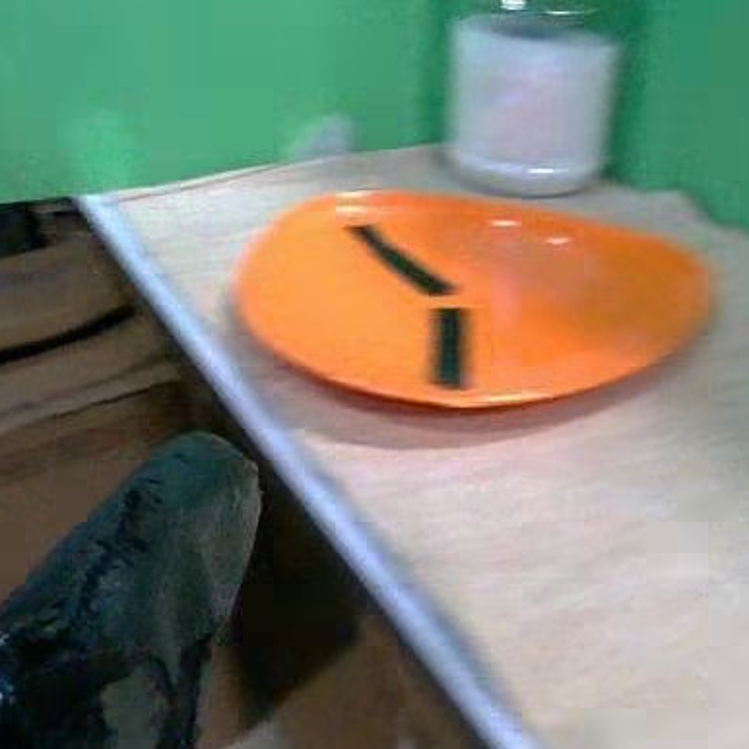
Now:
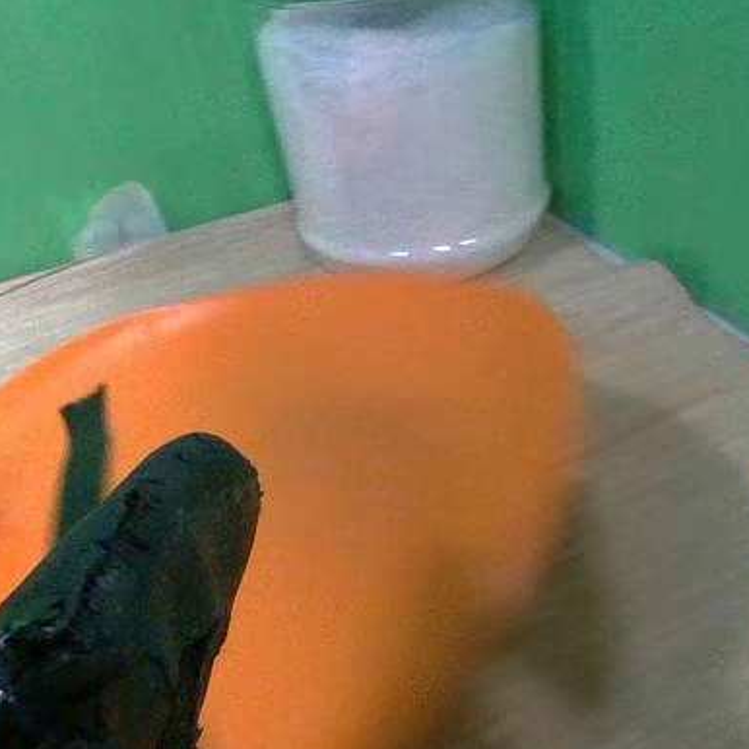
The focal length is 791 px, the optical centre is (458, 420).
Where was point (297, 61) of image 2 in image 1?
[478, 49]
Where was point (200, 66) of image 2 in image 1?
[391, 50]
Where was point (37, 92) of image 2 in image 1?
[295, 48]
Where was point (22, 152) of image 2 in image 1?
[274, 84]
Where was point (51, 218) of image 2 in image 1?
[278, 131]
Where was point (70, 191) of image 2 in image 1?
[294, 115]
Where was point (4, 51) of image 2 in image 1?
[285, 19]
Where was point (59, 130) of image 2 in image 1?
[300, 74]
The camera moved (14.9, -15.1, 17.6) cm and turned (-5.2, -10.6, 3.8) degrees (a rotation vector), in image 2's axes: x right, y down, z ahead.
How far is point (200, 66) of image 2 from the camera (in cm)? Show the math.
Same point in image 1: (391, 50)
Lens distortion: small
Without the rotation = (391, 50) rotated by (5.2, 10.6, -3.8) degrees = (510, -40)
Shift in x = 510 - 200 = 310 px
Pixels from centre = 510 - 458 = 52 px
Depth = (focal length · move right - pixels from centre · move ahead) / shift = (791 · 14.9 - 52 · 17.6) / 310 = (11785.9 - 915.2) / 310 = 10870.7 / 310 = 35.1 cm
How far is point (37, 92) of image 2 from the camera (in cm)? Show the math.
Same point in image 1: (295, 48)
Lens distortion: small
Without the rotation = (295, 48) rotated by (5.2, 10.6, -3.8) degrees = (412, -26)
Shift in x = 412 - 37 = 375 px
Pixels from centre = 412 - 458 = -46 px
Depth = (focal length · move right - pixels from centre · move ahead) / shift = (791 · 14.9 - (-46) · 17.6) / 375 = (11785.9 - (-809.6)) / 375 = 12595.5 / 375 = 33.6 cm
